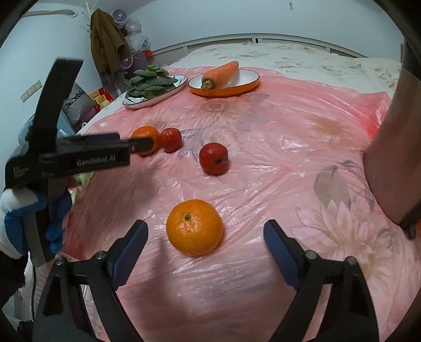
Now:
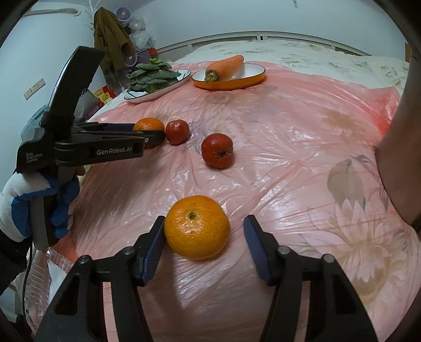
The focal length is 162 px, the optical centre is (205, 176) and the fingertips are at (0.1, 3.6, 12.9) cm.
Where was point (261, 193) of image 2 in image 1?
[254, 196]
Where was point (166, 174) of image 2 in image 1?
[165, 181]
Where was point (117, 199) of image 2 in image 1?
[118, 206]
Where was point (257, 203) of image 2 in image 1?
[250, 204]
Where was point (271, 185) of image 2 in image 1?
[262, 188]
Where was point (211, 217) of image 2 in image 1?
[204, 217]
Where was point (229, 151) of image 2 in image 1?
[224, 159]
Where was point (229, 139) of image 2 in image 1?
[224, 148]
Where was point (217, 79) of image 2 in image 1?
[213, 87]
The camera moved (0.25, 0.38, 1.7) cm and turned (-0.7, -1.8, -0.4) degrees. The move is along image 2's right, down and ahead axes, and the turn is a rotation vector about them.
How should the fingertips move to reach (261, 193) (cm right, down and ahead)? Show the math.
Same point in image 1: (254, 196)
Lens distortion: small
Without the rotation = (254, 196) rotated by (0.7, 1.8, 0.4) degrees = (259, 195)
Disparity in x = 259 - 261 = -2 px, too small to triangulate
Depth by eye ≈ 12.3 cm
Right of the camera = (x - centre x) * depth / focal length = (261 - 205) * 12.3 / 162 = 4.3 cm
Down from the camera = (y - centre y) * depth / focal length = (193 - 176) * 12.3 / 162 = 1.3 cm
Offset = (right, down, depth) - fingertips = (4.3, 1.3, 12.3) - (0.1, 3.6, 12.9) = (4.2, -2.3, -0.6) cm
Between the fingers? no
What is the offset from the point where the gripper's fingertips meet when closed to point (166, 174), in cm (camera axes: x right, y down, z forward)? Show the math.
Same point in image 1: (165, 181)
Lens distortion: small
Without the rotation = (165, 181) rotated by (0.7, 1.8, 0.4) degrees = (170, 179)
Disparity in y = 179 - 174 = 5 px, too small to triangulate
Depth by eye ≈ 16.3 cm
Right of the camera = (x - centre x) * depth / focal length = (166 - 205) * 16.3 / 162 = -3.9 cm
Down from the camera = (y - centre y) * depth / focal length = (174 - 176) * 16.3 / 162 = -0.2 cm
Offset = (right, down, depth) - fingertips = (-3.9, -0.2, 16.3) - (0.1, 3.6, 12.9) = (-4.0, -3.8, 3.4) cm
Between the fingers? no
